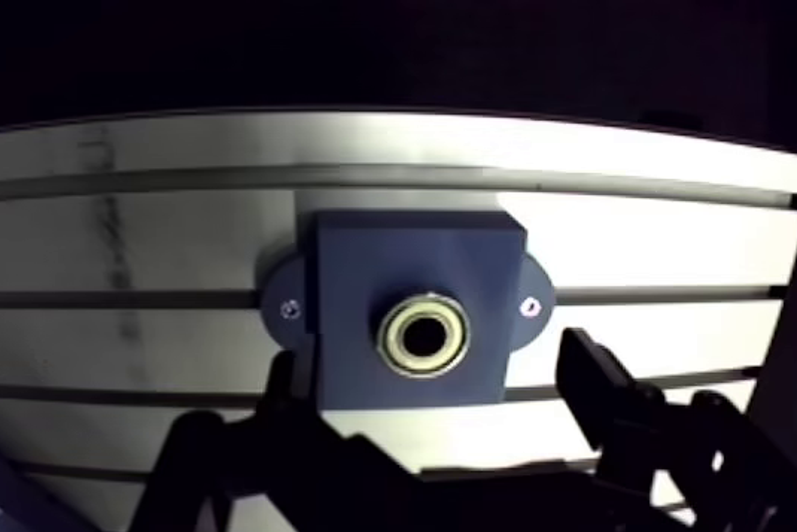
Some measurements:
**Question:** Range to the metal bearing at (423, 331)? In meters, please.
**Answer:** 0.206 meters

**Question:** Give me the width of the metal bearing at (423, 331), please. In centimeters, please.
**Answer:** 3.4 centimeters

